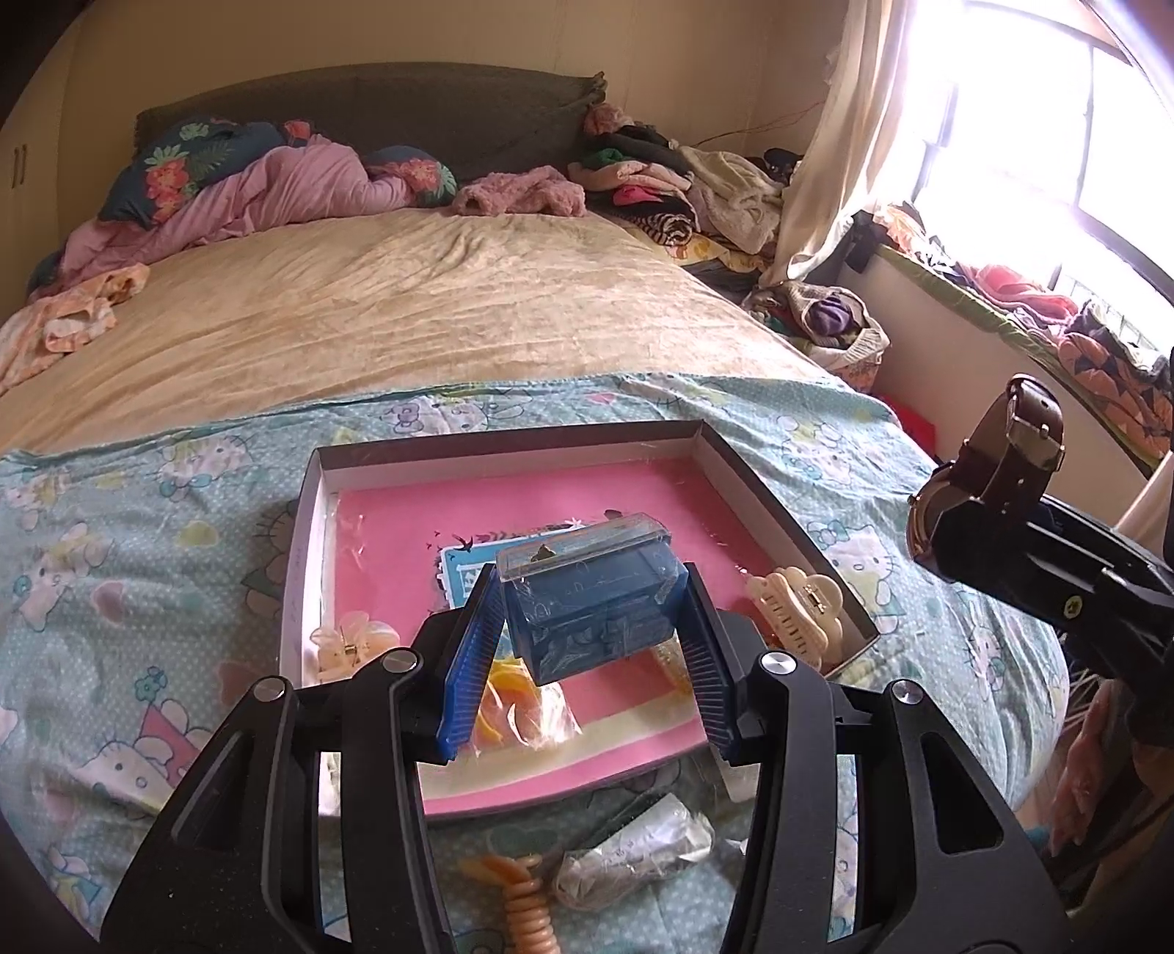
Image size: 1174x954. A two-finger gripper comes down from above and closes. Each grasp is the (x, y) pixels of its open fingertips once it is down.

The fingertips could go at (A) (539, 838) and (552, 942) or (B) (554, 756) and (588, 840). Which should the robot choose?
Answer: B

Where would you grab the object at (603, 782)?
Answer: [[564, 770], [585, 823]]

